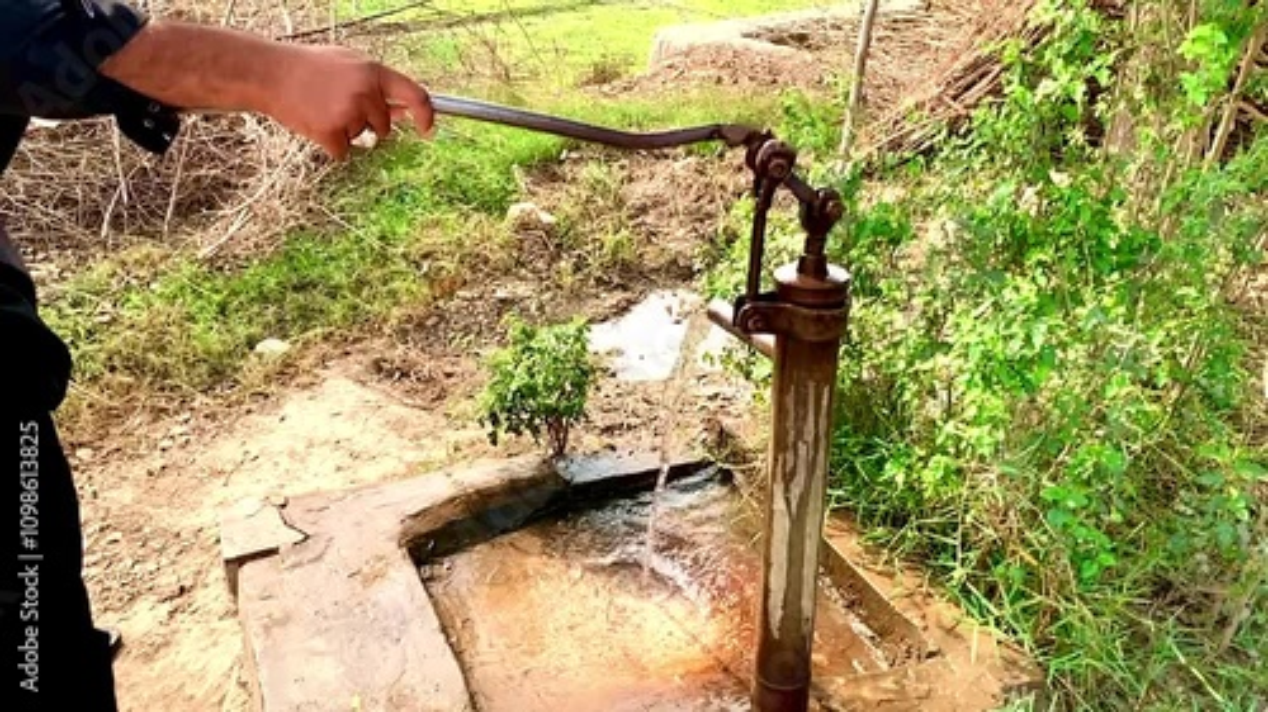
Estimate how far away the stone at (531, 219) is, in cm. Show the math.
Endpoints: (505, 218), (557, 220)
True size ≈ 19.1 cm
Size in pixels = √((557 - 505)² + (220 - 218)²) = 52 px
Focal length ≈ 1150 px
Depth = focal length × true size / size in pixels = 1150 × 19.1 / 52 = 422.4 cm
